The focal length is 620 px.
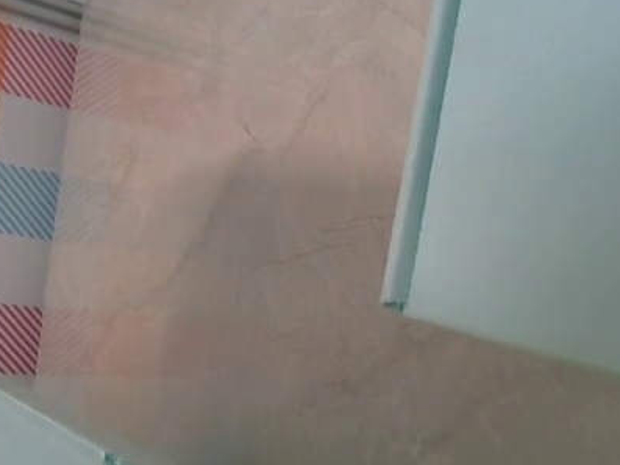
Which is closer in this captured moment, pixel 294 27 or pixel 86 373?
pixel 294 27

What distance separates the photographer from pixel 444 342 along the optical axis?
168 millimetres

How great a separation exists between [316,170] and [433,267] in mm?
127

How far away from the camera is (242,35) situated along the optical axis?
1.058 feet

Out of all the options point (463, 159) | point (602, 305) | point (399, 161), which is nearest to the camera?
point (602, 305)

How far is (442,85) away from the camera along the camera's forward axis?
0.126 metres

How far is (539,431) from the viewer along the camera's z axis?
0.454 feet

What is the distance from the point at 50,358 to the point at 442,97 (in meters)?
0.622

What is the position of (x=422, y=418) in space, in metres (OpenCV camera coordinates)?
(0.032, 0.053, 0.170)

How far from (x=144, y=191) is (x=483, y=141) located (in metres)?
0.351

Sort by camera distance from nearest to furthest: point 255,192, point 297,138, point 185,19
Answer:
point 297,138
point 255,192
point 185,19

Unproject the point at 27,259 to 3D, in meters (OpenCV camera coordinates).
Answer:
(-0.359, 0.035, 0.769)

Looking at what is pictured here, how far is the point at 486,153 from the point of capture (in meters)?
0.113

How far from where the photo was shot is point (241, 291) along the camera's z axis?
27.9 cm

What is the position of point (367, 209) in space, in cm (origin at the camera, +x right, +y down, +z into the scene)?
(1.9, -0.7, 20.8)

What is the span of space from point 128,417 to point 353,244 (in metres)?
0.253

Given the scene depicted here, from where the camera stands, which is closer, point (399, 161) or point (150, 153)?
point (399, 161)

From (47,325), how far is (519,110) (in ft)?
2.234

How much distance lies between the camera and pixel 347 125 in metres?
0.227

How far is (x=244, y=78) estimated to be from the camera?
0.314 metres

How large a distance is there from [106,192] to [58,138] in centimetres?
32.4

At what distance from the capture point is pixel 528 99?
0.348ft

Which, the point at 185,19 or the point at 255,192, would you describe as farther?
the point at 185,19
